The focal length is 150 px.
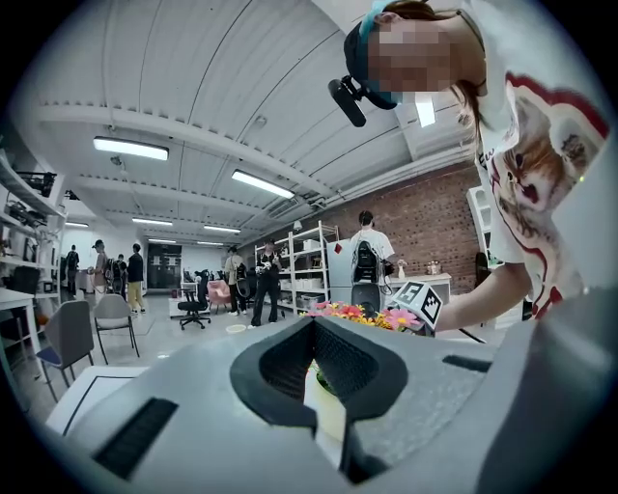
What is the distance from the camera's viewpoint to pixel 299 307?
3284mm

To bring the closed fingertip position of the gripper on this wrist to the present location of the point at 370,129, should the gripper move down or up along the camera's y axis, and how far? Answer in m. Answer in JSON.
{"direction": "up", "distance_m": 1.770}

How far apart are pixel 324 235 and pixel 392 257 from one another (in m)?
1.617

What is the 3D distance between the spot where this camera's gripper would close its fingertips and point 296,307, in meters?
3.551

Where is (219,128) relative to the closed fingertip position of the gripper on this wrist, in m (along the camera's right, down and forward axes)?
(-1.272, -1.657, 1.396)

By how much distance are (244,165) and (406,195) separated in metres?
3.094

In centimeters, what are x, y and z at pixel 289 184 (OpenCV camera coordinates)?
(-49.3, -135.6, 316.3)

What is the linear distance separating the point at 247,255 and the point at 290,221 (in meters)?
2.614

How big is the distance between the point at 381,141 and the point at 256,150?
78.48 inches

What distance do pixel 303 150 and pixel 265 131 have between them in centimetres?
69.9

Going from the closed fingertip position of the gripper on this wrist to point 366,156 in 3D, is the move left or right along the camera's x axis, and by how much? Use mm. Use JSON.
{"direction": "right", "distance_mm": 1013}

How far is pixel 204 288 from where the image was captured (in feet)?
8.360

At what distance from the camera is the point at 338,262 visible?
274.5cm

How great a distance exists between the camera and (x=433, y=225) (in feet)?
6.910

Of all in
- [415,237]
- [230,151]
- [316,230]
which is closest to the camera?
[230,151]

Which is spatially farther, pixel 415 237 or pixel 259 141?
pixel 415 237

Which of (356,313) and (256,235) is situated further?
(256,235)

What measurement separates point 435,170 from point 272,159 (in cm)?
295.6

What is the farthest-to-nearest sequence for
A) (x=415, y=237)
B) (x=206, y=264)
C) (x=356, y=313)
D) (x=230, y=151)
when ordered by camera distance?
(x=206, y=264) → (x=415, y=237) → (x=230, y=151) → (x=356, y=313)

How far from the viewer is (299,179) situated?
8.868ft

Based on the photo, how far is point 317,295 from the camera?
323.4cm

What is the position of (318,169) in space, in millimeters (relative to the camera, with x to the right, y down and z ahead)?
(145, -1487, 2701)

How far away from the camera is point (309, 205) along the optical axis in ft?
11.735

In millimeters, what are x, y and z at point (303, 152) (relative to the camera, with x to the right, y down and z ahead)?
(-122, -1554, 2239)

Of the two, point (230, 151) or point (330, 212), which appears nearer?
point (230, 151)

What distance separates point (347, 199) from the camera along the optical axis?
123.11 inches

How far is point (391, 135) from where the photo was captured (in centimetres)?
172.3
